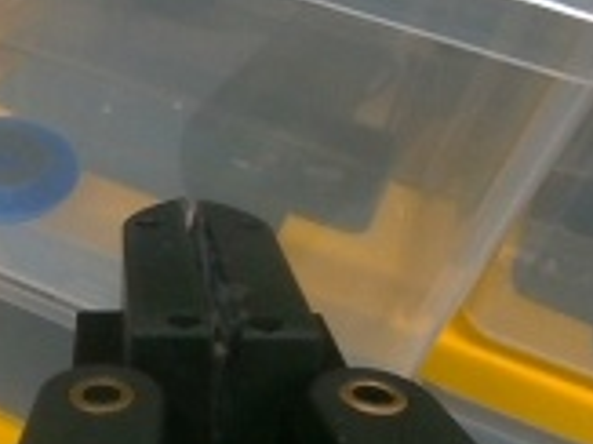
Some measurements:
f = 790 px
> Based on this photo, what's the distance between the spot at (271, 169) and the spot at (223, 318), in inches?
1.3 inches
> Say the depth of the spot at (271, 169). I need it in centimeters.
11.6 centimeters
